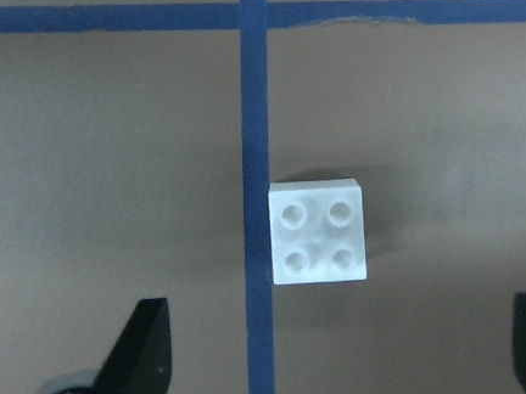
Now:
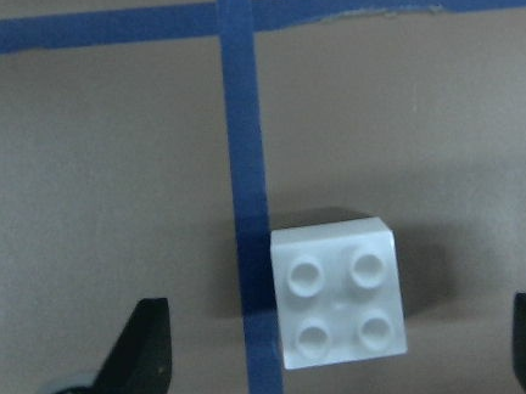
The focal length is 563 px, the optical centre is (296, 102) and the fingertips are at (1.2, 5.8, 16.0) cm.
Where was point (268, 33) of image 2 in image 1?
[278, 30]
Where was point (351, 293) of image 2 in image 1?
[327, 230]
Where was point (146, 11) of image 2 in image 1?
[185, 6]
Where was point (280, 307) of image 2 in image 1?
[273, 237]
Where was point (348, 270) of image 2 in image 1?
[325, 213]
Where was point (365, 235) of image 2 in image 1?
[340, 189]
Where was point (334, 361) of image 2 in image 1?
[311, 281]
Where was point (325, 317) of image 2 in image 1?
[306, 247]
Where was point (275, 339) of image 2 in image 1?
[269, 262]
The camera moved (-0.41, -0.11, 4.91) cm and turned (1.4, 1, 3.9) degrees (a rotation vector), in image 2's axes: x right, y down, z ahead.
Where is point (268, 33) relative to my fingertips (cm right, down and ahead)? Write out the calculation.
Match in image 1: (278, 30)
Lens distortion: small
Corrected for the turn = (278, 30) rotated by (-1.4, -1, -3.9) degrees = (264, 46)
Disparity in y = 46 − 33 = 13 px
Pixels from centre = 46 − 102 = -56 px
Depth = (focal length × move down − pixels from centre × move ahead) ÷ disparity = (563 × (-0.11) − (-56) × 4.91) ÷ 13 = (-61.93 − (-274.96)) ÷ 13 = 213.03 ÷ 13 = 16.4 cm
Right of the camera = (x − centre x) × depth ÷ focal length = (268 − 296) × 16.4 ÷ 563 = -0.8 cm
Down from the camera = (y − centre y) × depth ÷ focal length = (33 − 102) × 16.4 ÷ 563 = -2.0 cm
Offset = (right, down, depth) − fingertips = (-0.8, -2.0, 16.4) − (1.2, 5.8, 16.0) = (-2.0, -7.8, 0.4) cm
Between the fingers? no
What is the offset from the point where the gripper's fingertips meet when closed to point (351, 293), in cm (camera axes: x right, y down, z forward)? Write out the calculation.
Match in image 1: (327, 230)
Lens distortion: small
Corrected for the turn = (327, 230) rotated by (-1.4, -1, -3.9) degrees = (326, 242)
Disparity in y = 242 − 293 = -51 px
Pixels from centre = 242 − 102 = 140 px
Depth = (focal length × move down − pixels from centre × move ahead) ÷ disparity = (563 × (-0.11) − 140 × 4.91) ÷ (-51) = (-61.93 − 687.4) ÷ (-51) = -749.33 ÷ (-51) = 14.7 cm
Right of the camera = (x − centre x) × depth ÷ focal length = (351 − 296) × 14.7 ÷ 563 = 1.4 cm
Down from the camera = (y − centre y) × depth ÷ focal length = (293 − 102) × 14.7 ÷ 563 = 5.0 cm
Offset = (right, down, depth) − fingertips = (1.4, 5.0, 14.7) − (1.2, 5.8, 16.0) = (0.2, -0.8, -1.3) cm
Between the fingers? yes
